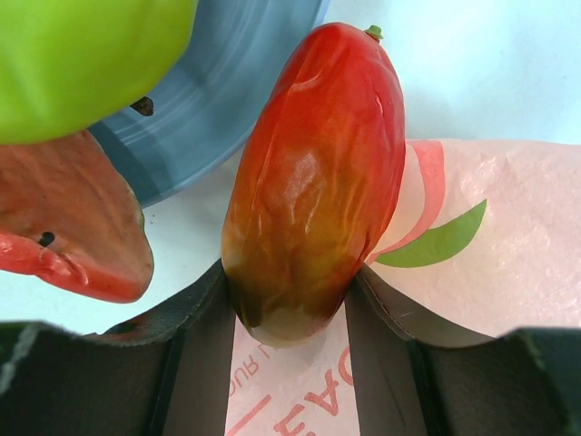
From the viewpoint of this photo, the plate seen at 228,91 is 14.4 cm away.
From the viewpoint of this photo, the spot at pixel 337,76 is 10.5 cm away.
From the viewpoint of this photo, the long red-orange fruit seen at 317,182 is 10.9 cm away.
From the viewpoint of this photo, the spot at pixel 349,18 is 15.2 cm away.
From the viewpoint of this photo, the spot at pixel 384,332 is 7.8 cm away.
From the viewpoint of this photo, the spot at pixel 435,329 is 7.2 cm away.
